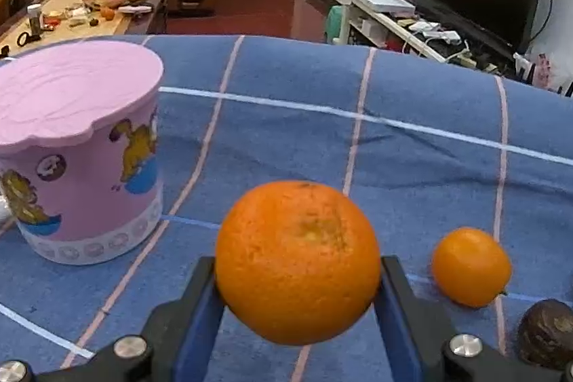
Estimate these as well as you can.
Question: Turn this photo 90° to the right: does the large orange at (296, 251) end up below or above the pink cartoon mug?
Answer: below

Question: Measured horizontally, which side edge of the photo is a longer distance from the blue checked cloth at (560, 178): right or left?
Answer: left

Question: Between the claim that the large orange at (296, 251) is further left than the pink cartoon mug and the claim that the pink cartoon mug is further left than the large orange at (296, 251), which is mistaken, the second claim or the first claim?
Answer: the first claim

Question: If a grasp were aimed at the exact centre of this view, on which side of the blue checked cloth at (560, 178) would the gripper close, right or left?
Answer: left

